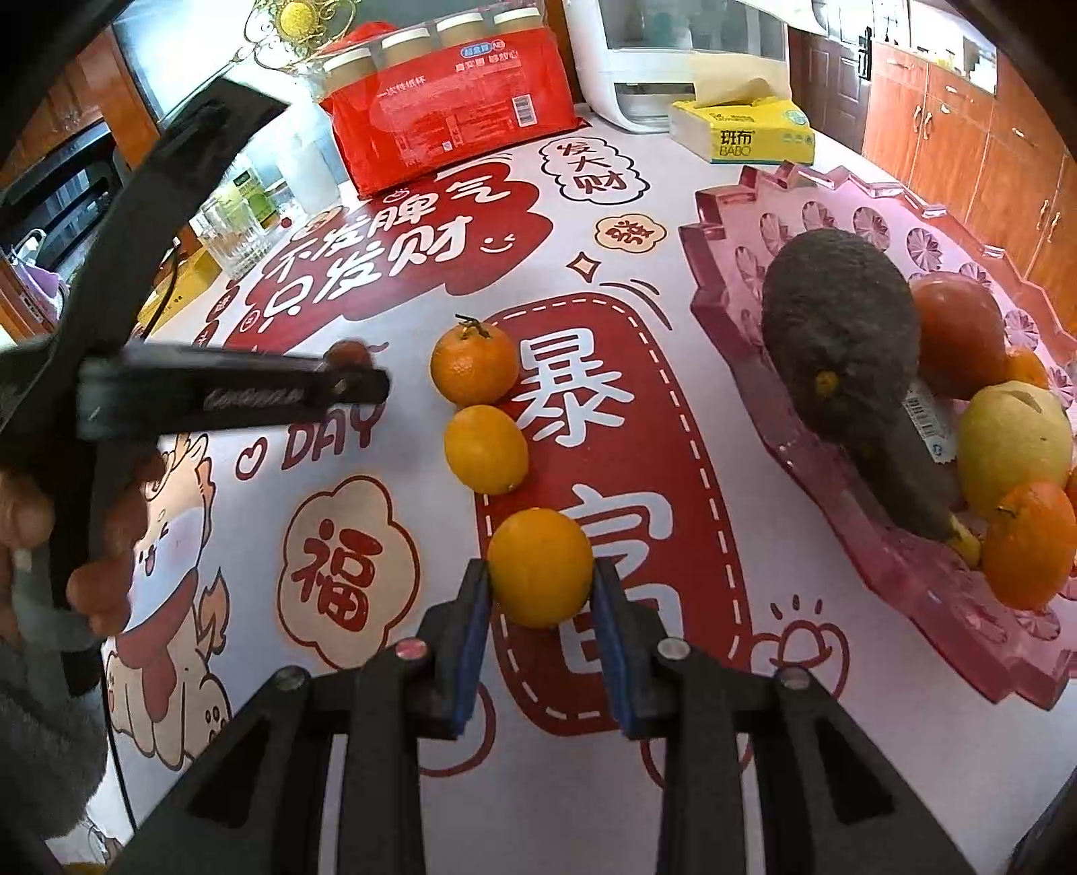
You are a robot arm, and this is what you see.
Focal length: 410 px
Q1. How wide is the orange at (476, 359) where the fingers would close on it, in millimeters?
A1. Around 39 millimeters, I'd say.

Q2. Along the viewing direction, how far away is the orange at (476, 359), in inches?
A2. About 6.6 inches from the camera.

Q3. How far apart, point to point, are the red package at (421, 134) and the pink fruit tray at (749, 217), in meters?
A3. It comes to 0.392 meters.

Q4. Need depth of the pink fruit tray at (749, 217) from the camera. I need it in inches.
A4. That's 5.7 inches.

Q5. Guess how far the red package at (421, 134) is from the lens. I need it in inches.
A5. Somewhere near 13.3 inches.

